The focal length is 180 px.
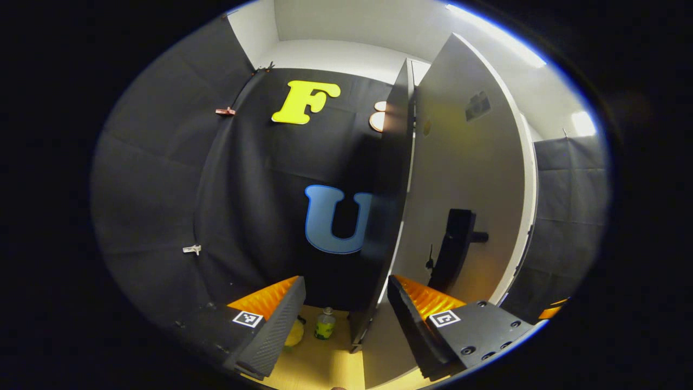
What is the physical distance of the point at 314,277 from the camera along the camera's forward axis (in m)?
0.666

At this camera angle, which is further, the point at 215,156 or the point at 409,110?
the point at 215,156

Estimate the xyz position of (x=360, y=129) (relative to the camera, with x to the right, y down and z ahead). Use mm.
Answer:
(60, -350, 723)

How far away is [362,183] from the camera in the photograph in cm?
70.1

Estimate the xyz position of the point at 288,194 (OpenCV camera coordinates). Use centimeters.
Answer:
(-23.7, -1.8, 67.0)

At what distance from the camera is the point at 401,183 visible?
312 mm

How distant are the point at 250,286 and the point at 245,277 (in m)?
0.057

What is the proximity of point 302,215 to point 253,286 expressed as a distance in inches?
18.73

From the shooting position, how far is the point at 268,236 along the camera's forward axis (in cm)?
64.9

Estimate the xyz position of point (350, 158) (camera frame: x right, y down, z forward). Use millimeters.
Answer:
(15, -186, 705)

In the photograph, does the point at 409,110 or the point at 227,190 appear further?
the point at 227,190

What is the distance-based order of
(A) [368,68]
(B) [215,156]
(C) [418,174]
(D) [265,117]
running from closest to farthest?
(C) [418,174] → (B) [215,156] → (D) [265,117] → (A) [368,68]

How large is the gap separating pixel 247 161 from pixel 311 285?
0.673m

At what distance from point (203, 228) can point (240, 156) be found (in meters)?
0.403

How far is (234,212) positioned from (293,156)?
0.379 m

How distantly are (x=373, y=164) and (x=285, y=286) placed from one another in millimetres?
662

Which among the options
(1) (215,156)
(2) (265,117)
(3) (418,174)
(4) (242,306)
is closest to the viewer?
(4) (242,306)

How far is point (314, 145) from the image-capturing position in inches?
27.32

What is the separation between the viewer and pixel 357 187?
698 millimetres

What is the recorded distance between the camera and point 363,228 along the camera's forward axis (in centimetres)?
67.8

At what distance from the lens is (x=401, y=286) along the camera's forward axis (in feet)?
0.398

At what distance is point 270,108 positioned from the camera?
66.7 centimetres

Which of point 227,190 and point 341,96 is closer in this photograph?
point 227,190
